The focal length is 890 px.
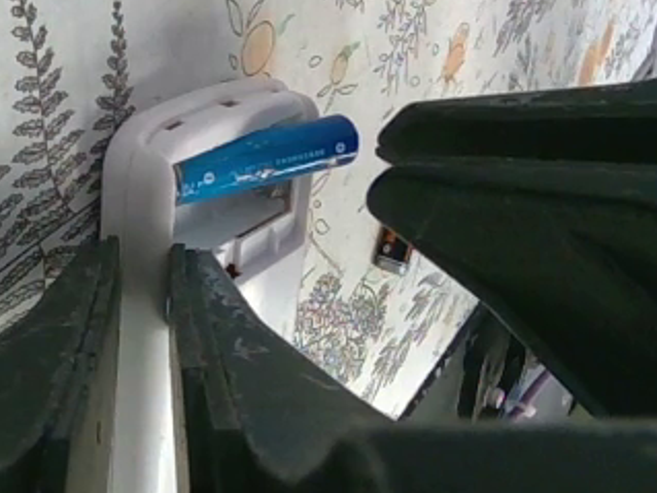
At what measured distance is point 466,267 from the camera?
166 millimetres

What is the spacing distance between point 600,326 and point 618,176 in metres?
0.030

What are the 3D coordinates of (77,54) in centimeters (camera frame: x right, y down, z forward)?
(-3.9, -3.0, 13.3)

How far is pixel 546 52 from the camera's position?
42.1 centimetres

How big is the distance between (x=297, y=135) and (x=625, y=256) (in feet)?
0.190

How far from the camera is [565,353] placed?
17.1 centimetres

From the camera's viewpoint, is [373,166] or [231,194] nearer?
[231,194]

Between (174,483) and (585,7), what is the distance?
1.221ft

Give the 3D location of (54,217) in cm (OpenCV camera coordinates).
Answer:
(-4.5, -0.5, 14.0)

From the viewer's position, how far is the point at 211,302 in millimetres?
111

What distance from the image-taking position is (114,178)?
0.142 meters

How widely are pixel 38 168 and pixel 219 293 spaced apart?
0.040 meters

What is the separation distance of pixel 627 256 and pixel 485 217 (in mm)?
22

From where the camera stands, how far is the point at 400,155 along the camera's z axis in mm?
175

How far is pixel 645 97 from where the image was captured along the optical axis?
0.161 metres

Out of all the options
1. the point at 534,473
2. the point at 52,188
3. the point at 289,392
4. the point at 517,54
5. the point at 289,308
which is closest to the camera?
the point at 534,473

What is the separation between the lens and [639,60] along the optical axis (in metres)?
0.684

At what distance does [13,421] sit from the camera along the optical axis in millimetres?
73

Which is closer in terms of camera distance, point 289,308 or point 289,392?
point 289,392

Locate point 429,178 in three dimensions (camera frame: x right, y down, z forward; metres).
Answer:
(0.017, -0.012, 0.158)

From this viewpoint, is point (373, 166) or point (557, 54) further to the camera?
point (557, 54)

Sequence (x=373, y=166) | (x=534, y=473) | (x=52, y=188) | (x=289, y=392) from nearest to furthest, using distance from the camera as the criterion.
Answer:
(x=534, y=473)
(x=289, y=392)
(x=52, y=188)
(x=373, y=166)
